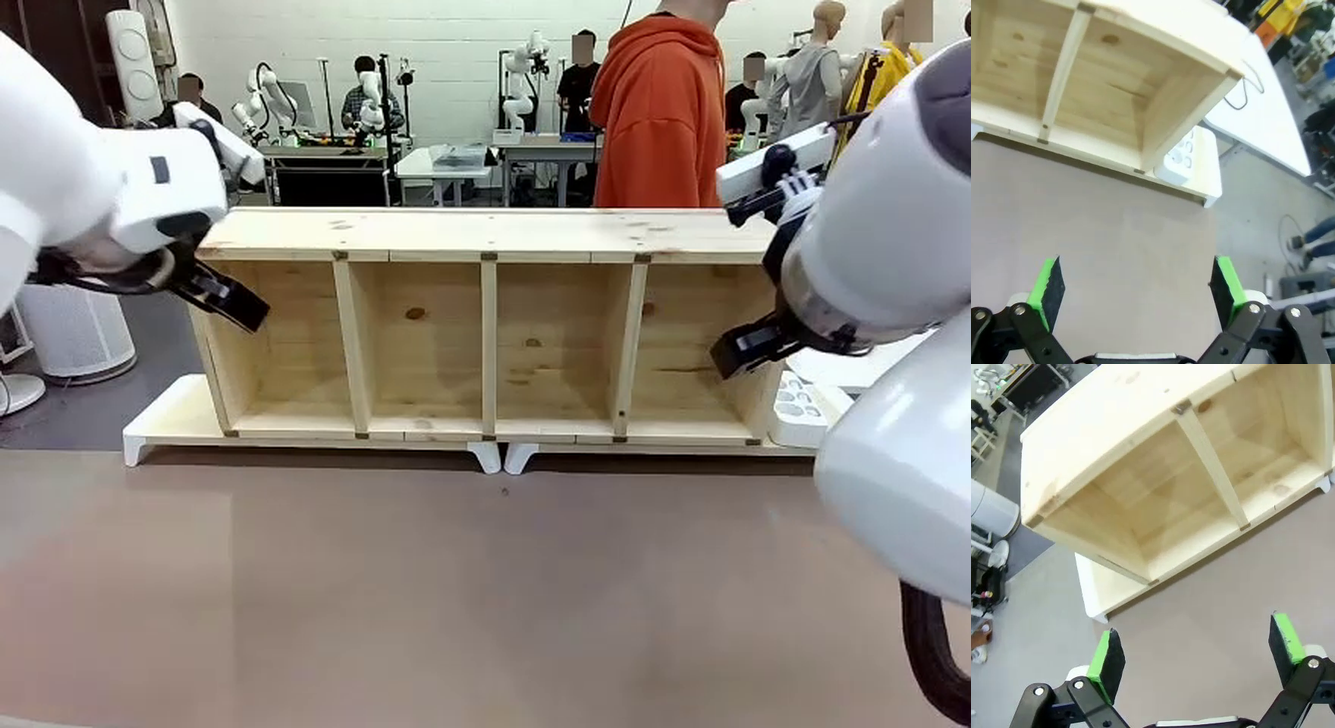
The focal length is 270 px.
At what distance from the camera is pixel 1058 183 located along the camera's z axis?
50.3 cm

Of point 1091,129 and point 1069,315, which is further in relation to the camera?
point 1091,129

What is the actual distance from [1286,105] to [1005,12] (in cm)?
129.0

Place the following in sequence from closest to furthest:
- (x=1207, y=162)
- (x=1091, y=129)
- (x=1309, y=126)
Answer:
(x=1091, y=129) → (x=1207, y=162) → (x=1309, y=126)

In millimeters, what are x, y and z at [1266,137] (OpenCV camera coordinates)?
(437, -170, 991)

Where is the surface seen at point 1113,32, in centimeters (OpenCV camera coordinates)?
(-6.7, -27.5, 45.3)

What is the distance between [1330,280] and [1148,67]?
1.92m

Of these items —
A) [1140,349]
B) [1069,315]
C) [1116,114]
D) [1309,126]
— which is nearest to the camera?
[1069,315]

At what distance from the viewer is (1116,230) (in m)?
0.52

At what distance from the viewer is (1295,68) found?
16.080 feet

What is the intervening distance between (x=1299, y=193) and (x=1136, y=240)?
277.3 centimetres

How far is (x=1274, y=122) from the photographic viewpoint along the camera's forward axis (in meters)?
1.10

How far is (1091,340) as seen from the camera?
0.40 meters

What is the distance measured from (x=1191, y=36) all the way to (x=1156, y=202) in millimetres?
370

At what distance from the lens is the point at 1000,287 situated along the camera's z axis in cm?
37.1

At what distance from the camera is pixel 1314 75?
439.7 centimetres

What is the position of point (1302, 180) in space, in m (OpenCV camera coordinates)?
(1.774, -0.021, 2.933)

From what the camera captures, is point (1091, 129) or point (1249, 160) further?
point (1249, 160)

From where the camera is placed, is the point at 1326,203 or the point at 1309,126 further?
the point at 1309,126

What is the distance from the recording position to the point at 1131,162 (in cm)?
51.7

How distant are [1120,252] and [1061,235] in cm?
11.5

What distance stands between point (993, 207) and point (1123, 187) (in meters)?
0.26

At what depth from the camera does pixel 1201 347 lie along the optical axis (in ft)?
1.59
